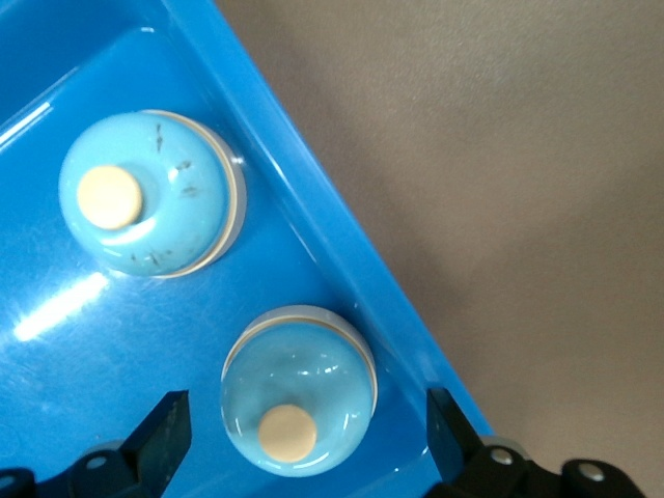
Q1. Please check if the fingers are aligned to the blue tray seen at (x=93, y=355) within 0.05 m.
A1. No.

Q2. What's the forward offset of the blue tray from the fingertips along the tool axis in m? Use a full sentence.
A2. The forward distance from the fingertips along the gripper's pointing direction to the blue tray is 0.015 m.

